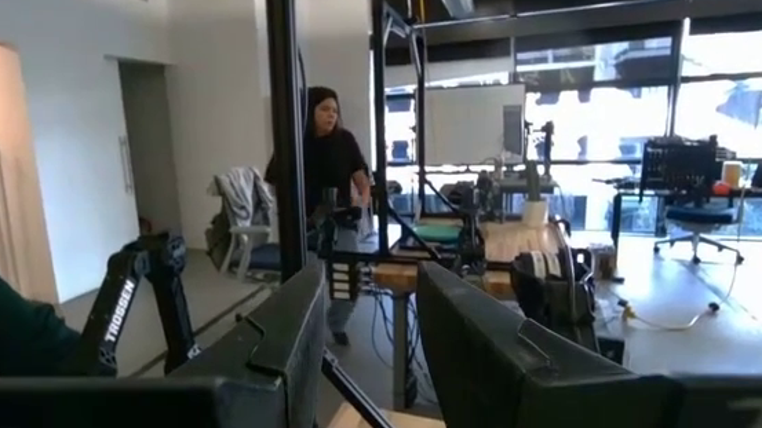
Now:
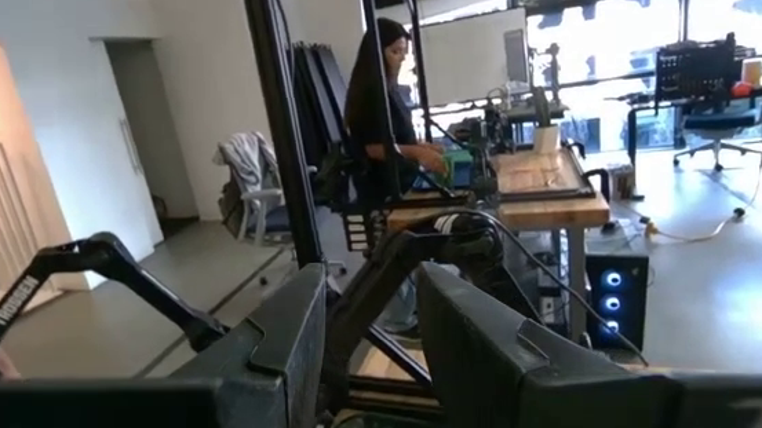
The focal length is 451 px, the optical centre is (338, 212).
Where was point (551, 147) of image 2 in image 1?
[539, 222]
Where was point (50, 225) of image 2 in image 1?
[30, 229]
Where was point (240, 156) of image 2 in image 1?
[234, 189]
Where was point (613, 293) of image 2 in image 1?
hidden
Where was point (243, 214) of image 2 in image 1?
[229, 246]
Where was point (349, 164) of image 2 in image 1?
[341, 212]
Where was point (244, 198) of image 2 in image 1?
[232, 232]
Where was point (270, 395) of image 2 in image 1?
on the gripper
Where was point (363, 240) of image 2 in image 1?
[345, 289]
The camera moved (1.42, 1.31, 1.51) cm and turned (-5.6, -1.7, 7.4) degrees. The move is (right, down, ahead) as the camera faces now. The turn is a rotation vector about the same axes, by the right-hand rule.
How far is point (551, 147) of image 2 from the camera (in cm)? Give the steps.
In image 1: (539, 222)
Lens distortion: small
With the camera's turn undone = (539, 222) rotated by (5.6, 1.7, -7.4) degrees = (553, 150)
Disparity in y = 150 - 147 = 3 px, too small to triangulate
Depth: about 252.6 cm
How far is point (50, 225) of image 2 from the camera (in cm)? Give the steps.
In image 1: (30, 229)
Lens distortion: small
With the camera's turn undone = (30, 229) rotated by (5.6, 1.7, -7.4) degrees = (52, 223)
Disparity in x = 52 - 50 = 2 px, too small to triangulate
Depth: about 359.4 cm
